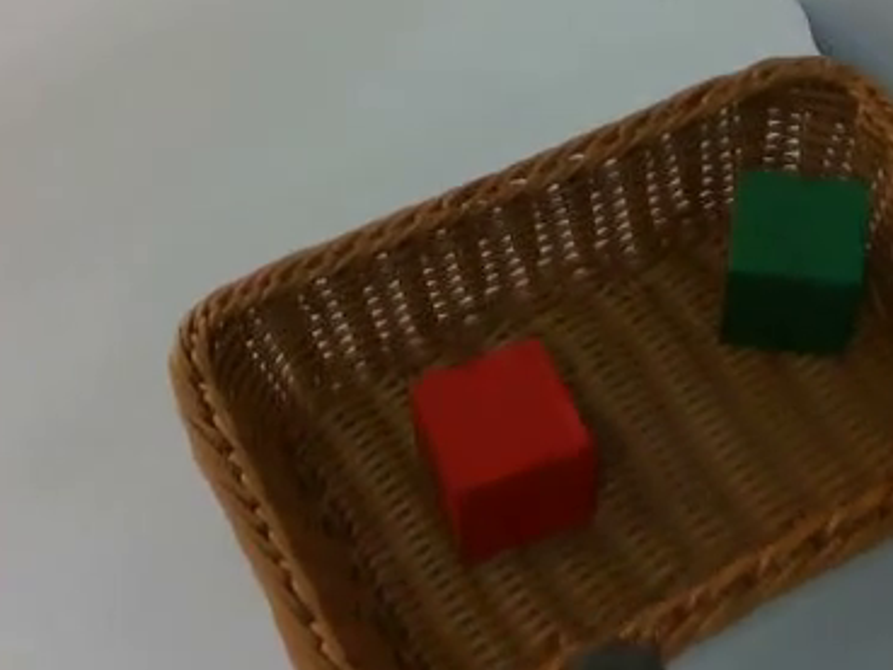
From the camera's spot, on which side of the green wooden cube at x=802, y=228 should I tell someone to look for the red cube at x=507, y=441, right or left? Answer: left
Would it be wrong to call the red cube at x=507, y=441 the smaller one compared with the basket at x=758, y=470? Answer: no
To set a cup down right next to the green wooden cube at x=802, y=228, which side of the image should it go on, right or left? Answer: right
If y increases upward from the bottom of the image, is the y of the red cube at x=507, y=441 minus the y of the green wooden cube at x=802, y=228 positive or negative? Answer: negative
Would a sleeve tailored to the green wooden cube at x=802, y=228 be too loose on the basket at x=758, y=470? Answer: no
After mirroring the image top-to-bottom, which would appear higher, the green wooden cube at x=802, y=228 or the red cube at x=507, y=441? Answer: the red cube
